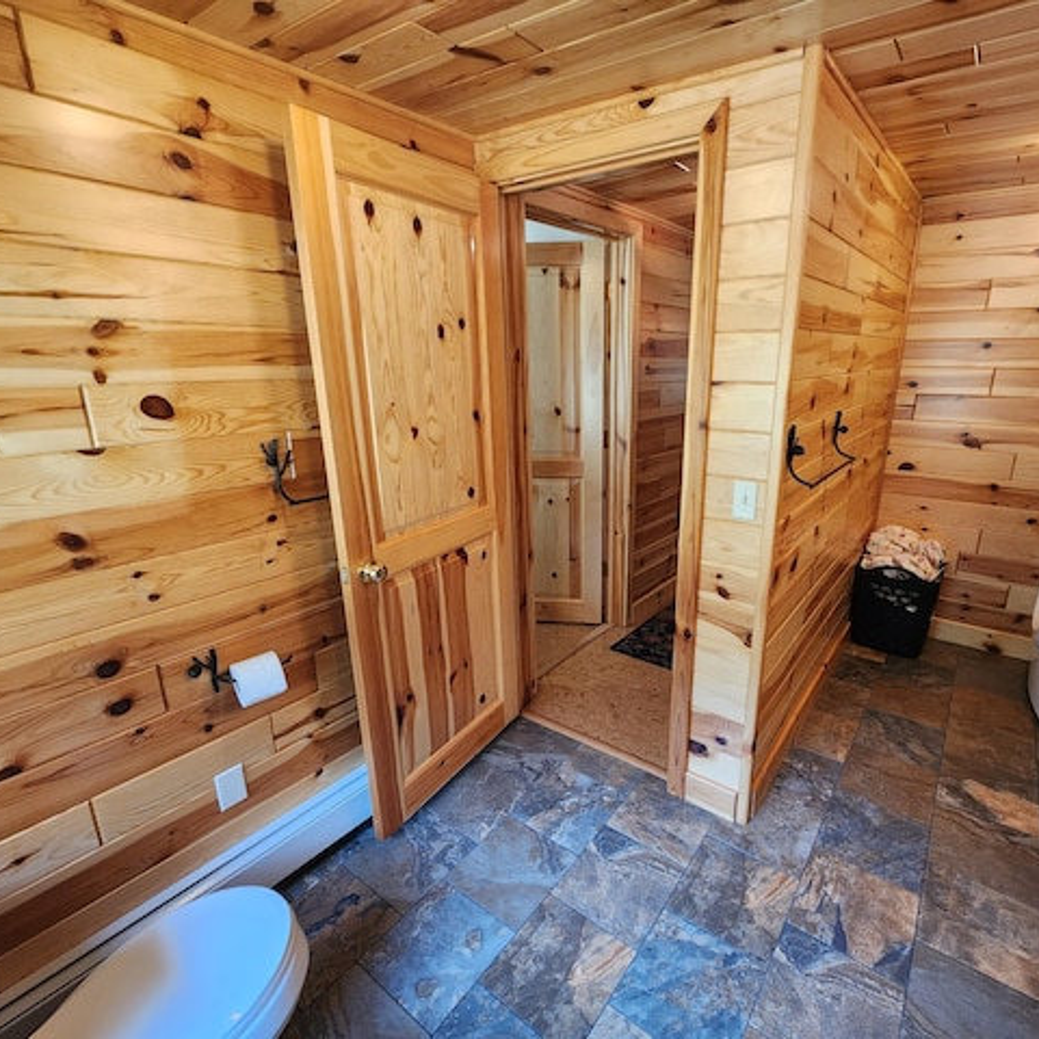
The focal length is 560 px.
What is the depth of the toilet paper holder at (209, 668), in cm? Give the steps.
Opposite edges: (194, 655), (219, 692)
Physical span ≈ 11.2 cm
Span in the image = √((219 − 194)² + (692 − 655)²) = 45 px
Distance from the camera = focal length × physical span / span in the image = 560 × 11.2 / 45 = 139.4 cm
